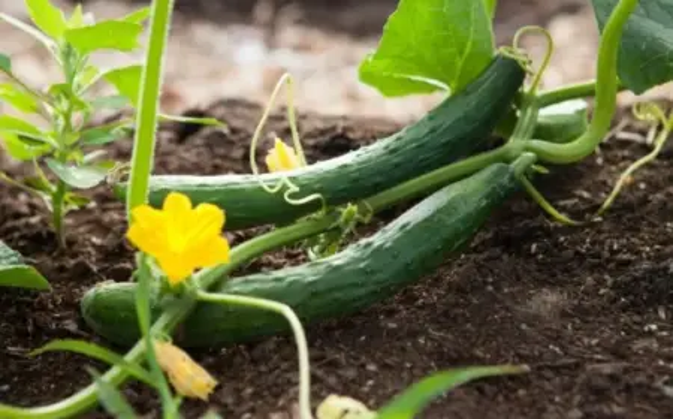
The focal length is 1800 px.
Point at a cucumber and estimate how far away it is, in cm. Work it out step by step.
Position in the image: (326, 274)
Endpoints: (111, 340), (518, 184)
Apparent size = sqrt((518 - 111)**2 + (340 - 184)**2) = 436 px
Real size ~ 20.4 cm
Depth = focal length * real size / apparent size = 1800 * 20.4 / 436 = 84.2 cm
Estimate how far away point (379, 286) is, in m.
0.843
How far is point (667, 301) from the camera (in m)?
0.858
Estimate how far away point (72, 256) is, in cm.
95.2
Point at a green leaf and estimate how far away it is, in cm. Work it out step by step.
Position in the image: (96, 355)
Endpoints: (30, 352), (150, 374)
Apparent size = sqrt((150 - 30)**2 + (374 - 352)**2) = 122 px
Real size ~ 5.0 cm
Depth = focal length * real size / apparent size = 1800 * 5.0 / 122 = 73.8 cm
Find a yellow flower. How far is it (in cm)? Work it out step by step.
Position in the image: (180, 235)
Endpoints: (132, 223), (228, 249)
Apparent size = sqrt((228 - 132)**2 + (249 - 223)**2) = 99 px
Real size ~ 4.2 cm
Depth = focal length * real size / apparent size = 1800 * 4.2 / 99 = 76.4 cm
